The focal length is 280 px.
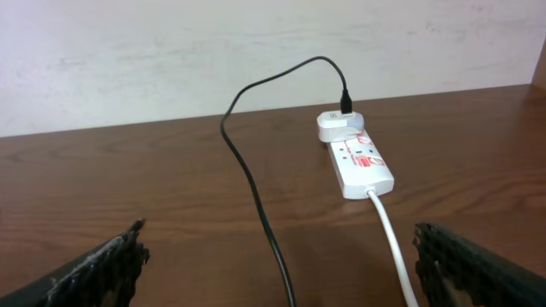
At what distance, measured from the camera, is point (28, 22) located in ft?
1.68

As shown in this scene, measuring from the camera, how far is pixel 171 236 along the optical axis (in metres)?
0.33

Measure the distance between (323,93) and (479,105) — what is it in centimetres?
30.0

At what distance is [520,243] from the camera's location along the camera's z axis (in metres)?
0.27

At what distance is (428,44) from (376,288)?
1.679 feet

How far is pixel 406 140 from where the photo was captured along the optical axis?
1.487 feet

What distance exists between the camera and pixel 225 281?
0.890 ft

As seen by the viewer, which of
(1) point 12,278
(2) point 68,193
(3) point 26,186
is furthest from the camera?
(3) point 26,186

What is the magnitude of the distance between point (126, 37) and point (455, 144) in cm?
60.7

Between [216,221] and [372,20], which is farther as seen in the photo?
[372,20]

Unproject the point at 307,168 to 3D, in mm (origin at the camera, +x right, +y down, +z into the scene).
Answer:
(52, 22, 417)

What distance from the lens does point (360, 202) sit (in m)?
0.34

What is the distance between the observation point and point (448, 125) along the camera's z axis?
0.48m

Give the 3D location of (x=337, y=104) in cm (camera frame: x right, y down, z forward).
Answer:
(14.0, -10.7, 61.2)

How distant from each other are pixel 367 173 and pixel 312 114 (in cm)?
25.2

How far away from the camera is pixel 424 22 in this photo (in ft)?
1.77

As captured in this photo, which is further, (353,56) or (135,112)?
(135,112)

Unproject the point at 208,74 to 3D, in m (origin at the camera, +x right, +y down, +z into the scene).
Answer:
(-0.132, -0.161, 0.573)

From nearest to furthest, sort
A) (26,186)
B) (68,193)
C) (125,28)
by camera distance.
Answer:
(68,193)
(26,186)
(125,28)

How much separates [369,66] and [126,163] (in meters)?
0.51

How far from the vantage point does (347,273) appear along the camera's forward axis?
0.27 m

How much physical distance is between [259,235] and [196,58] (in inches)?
15.52

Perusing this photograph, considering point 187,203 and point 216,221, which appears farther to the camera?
point 187,203
